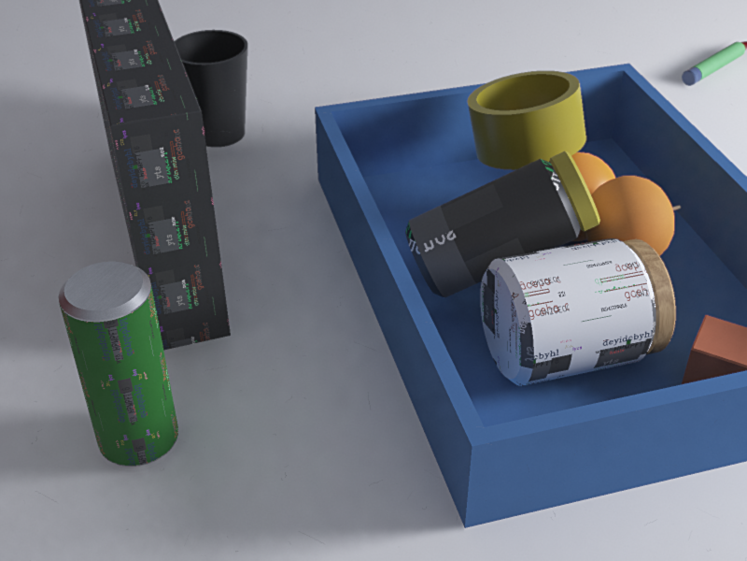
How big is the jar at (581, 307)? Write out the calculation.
Real size: about 13.2 cm
Edges: (484, 327), (673, 289)
Size in pixels = sqrt((673 - 484)^2 + (327 - 289)^2) = 193 px
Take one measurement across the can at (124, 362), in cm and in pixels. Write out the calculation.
Real size: about 5.1 cm
Edges: (78, 372), (163, 355)
Size in pixels = sqrt((163 - 78)^2 + (372 - 355)^2) = 87 px
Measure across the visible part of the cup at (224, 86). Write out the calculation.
Real size: about 10.6 cm
Edges: (207, 30), (240, 139)
Size in pixels = sqrt((240 - 207)^2 + (139 - 30)^2) = 114 px
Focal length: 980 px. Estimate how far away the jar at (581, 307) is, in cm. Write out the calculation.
Distance = focal length * real size / size in pixels = 980 * 13.2 / 193 = 67.0 cm
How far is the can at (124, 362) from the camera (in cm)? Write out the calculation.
Distance = focal length * real size / size in pixels = 980 * 5.1 / 87 = 57.4 cm
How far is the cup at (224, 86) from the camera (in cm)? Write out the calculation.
Distance = focal length * real size / size in pixels = 980 * 10.6 / 114 = 91.1 cm
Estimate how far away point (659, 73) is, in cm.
105.6
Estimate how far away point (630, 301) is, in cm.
64.7
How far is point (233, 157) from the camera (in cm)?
92.9
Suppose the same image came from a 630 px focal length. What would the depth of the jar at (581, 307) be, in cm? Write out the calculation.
Distance = focal length * real size / size in pixels = 630 * 13.2 / 193 = 43.1 cm
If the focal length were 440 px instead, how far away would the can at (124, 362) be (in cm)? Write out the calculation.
Distance = focal length * real size / size in pixels = 440 * 5.1 / 87 = 25.8 cm
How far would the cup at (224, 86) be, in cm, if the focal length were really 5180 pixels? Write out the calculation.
Distance = focal length * real size / size in pixels = 5180 * 10.6 / 114 = 481.6 cm
